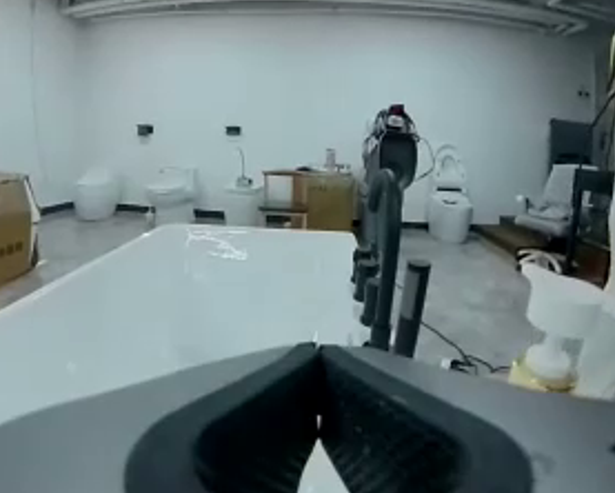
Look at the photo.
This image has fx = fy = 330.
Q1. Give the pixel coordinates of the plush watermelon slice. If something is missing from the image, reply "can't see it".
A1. can't see it

